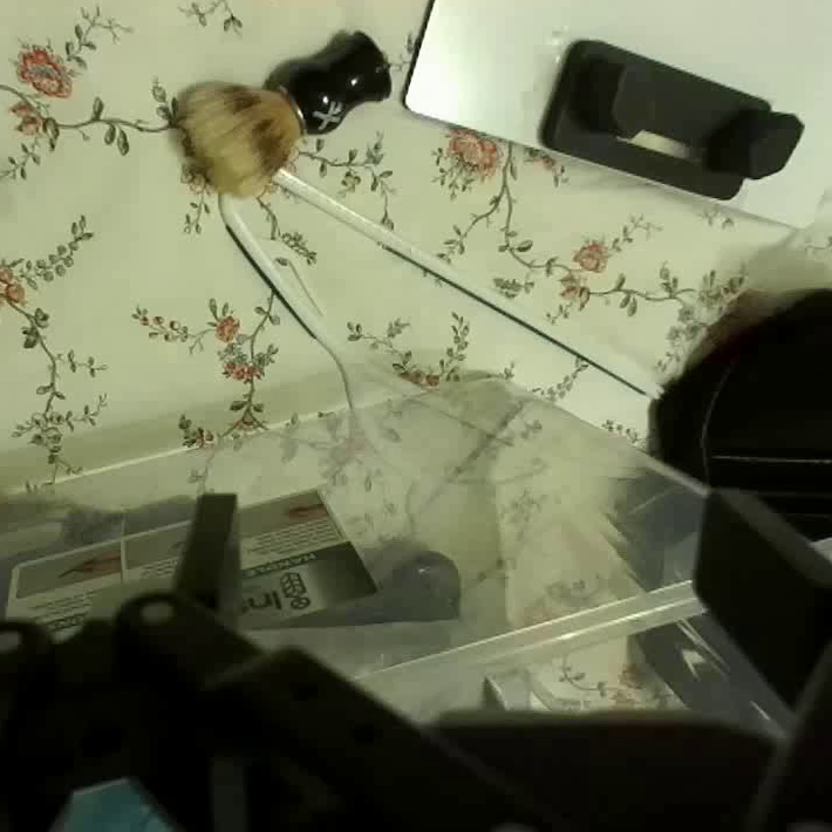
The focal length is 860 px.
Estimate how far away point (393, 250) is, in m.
0.51
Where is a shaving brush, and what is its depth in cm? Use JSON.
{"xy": [243, 121], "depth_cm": 42.5}
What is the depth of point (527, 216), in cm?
52.3
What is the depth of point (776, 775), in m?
0.08
